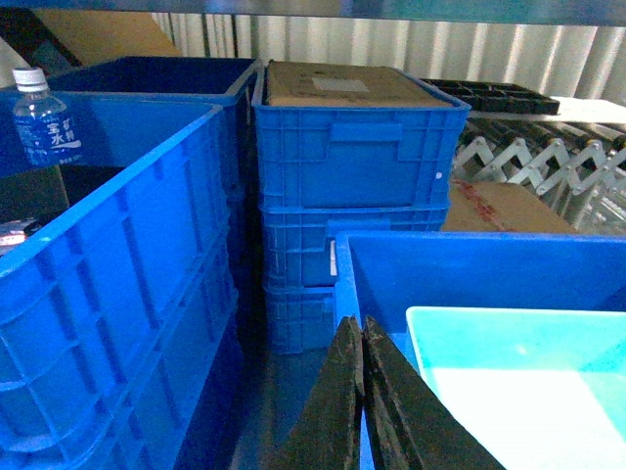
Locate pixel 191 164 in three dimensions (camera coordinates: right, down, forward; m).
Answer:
(-0.147, -0.090, 0.440)

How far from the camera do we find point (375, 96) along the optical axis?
25.51 inches

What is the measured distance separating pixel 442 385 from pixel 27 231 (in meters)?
0.509

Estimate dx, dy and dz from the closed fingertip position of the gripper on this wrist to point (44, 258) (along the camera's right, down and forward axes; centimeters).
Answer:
(-16.9, -1.5, 12.8)

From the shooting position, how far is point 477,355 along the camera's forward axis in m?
0.527

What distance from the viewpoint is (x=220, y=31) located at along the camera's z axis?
1.352m

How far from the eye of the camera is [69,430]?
0.880 ft

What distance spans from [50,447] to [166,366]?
0.146 metres

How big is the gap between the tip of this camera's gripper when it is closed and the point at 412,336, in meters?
0.365

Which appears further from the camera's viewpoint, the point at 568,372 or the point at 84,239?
the point at 568,372

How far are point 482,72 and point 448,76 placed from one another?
0.450ft

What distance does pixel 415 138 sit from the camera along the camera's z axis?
0.592 m

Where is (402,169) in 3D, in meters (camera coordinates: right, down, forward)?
(0.120, -0.116, 0.615)

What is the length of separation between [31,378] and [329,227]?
0.458 m

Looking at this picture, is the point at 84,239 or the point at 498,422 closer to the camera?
the point at 84,239

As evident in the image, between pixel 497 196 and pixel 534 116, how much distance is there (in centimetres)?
32.6

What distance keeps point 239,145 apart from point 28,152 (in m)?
0.269

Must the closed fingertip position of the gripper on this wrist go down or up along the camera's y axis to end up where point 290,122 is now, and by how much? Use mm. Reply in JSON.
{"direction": "up", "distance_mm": 193}

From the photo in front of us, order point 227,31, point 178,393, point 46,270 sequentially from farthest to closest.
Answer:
point 227,31
point 178,393
point 46,270

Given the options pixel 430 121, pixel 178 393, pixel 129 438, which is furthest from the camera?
pixel 430 121

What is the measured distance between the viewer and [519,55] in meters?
1.514

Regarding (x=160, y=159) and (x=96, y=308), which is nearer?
(x=96, y=308)

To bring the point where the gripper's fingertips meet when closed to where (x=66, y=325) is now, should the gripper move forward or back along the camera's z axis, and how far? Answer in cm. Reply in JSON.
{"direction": "forward", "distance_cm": 15.6}

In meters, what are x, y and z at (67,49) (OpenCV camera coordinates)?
(-0.633, -0.484, 0.982)

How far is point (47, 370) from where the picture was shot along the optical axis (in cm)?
24.3

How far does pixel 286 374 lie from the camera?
2.472 ft

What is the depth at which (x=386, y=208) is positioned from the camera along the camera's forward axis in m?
0.638
